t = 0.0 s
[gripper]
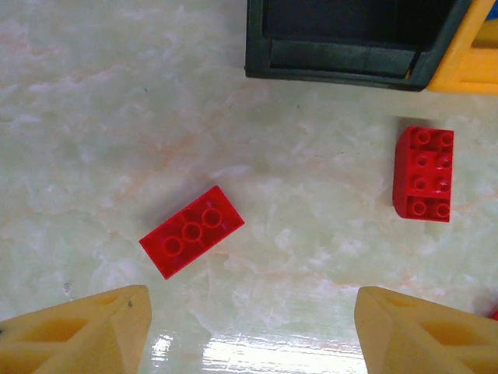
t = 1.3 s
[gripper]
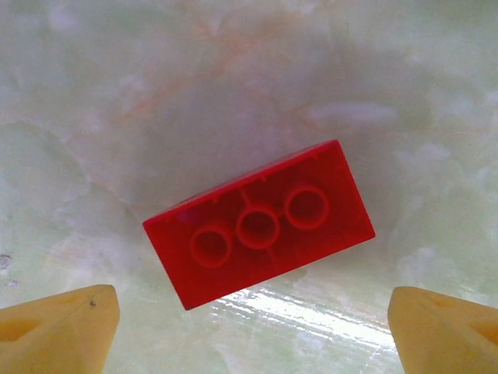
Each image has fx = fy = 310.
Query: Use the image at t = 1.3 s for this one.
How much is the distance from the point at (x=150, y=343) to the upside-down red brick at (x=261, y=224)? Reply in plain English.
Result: Around 0.075 m.
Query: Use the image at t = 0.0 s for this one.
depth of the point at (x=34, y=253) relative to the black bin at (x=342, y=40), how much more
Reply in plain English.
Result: Something like 0.037 m.
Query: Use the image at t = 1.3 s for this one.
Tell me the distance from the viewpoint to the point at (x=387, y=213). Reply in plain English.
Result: The point at (x=387, y=213) sits about 0.113 m away.
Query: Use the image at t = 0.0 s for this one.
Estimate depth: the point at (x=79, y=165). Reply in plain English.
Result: Roughly 0.227 m from the viewpoint.
